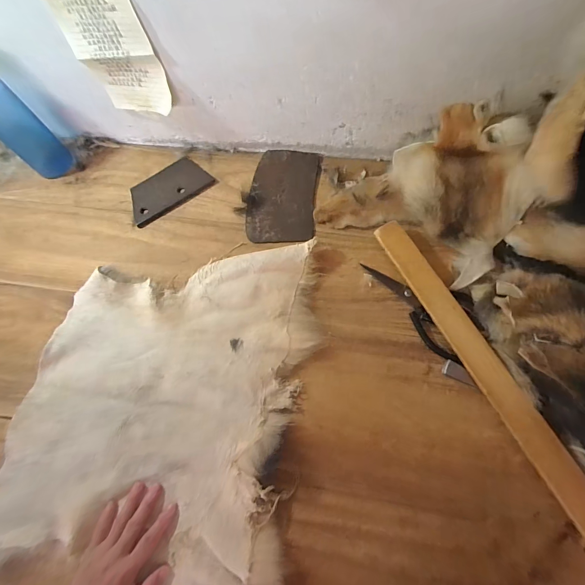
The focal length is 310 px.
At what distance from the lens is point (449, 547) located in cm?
39.7

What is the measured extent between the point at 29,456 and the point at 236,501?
0.338 meters

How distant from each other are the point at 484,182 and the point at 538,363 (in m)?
0.296

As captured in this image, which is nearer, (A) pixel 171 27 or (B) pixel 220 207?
(A) pixel 171 27

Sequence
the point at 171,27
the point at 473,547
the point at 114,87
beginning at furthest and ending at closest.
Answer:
the point at 114,87
the point at 171,27
the point at 473,547

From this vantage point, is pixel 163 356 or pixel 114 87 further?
pixel 114 87

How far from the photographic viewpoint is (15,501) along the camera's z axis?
46.2cm

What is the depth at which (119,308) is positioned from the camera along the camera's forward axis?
0.549 meters

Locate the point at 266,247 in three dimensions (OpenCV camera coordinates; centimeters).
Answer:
(-4.8, -8.3, 57.6)

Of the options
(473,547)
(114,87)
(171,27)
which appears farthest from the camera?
(114,87)

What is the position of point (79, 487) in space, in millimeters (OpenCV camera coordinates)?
(-311, 284, 454)

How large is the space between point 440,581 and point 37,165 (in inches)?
39.31

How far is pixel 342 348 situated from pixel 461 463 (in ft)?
0.730

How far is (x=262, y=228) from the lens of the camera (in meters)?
0.591

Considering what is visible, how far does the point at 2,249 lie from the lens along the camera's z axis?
615 millimetres

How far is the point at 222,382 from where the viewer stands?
19.05 inches

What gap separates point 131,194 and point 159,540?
0.605m

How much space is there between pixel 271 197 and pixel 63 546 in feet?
2.055

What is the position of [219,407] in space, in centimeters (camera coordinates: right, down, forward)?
(-11.0, 17.4, 46.9)

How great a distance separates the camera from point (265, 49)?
0.461 meters

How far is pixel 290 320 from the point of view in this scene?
515 millimetres

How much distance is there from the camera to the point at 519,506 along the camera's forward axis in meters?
0.402

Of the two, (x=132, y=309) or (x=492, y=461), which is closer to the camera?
(x=492, y=461)
